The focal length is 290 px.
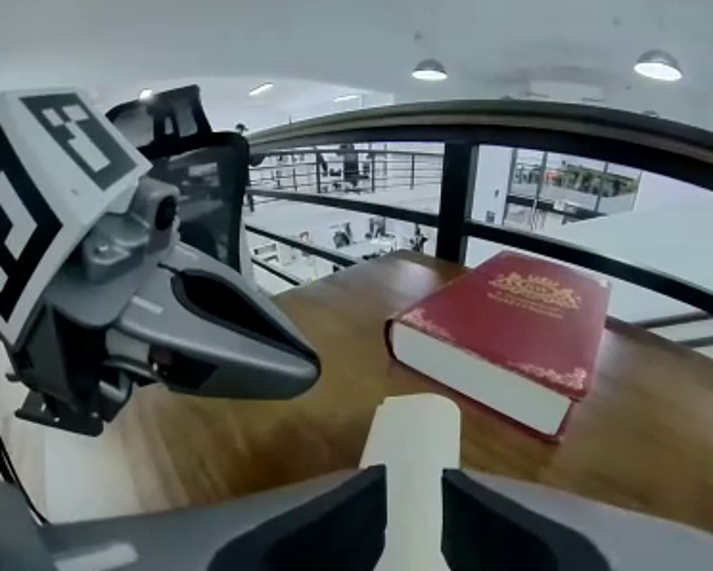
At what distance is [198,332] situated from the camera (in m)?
0.124

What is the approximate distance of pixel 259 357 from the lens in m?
0.136

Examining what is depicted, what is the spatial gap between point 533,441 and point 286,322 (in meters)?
0.194

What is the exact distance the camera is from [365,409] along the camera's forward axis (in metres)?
0.218

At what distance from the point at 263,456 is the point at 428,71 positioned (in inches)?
188.79

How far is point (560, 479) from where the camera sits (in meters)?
0.136

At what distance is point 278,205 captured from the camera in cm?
444.0

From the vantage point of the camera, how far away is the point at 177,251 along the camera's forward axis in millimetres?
163

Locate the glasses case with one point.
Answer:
(407, 422)

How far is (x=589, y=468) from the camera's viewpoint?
137 millimetres

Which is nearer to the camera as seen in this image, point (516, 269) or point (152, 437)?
point (152, 437)

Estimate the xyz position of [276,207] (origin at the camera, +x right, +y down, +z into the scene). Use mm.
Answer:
(-1204, -1171, 4434)

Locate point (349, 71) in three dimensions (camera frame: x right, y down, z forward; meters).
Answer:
(-0.217, -3.304, 4.137)

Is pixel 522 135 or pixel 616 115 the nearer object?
pixel 616 115

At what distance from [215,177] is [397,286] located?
0.631 metres

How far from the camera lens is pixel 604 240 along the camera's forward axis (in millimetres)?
1402

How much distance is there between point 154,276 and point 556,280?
1.269ft

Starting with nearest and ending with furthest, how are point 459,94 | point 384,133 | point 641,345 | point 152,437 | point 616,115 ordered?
point 152,437 → point 641,345 → point 616,115 → point 384,133 → point 459,94
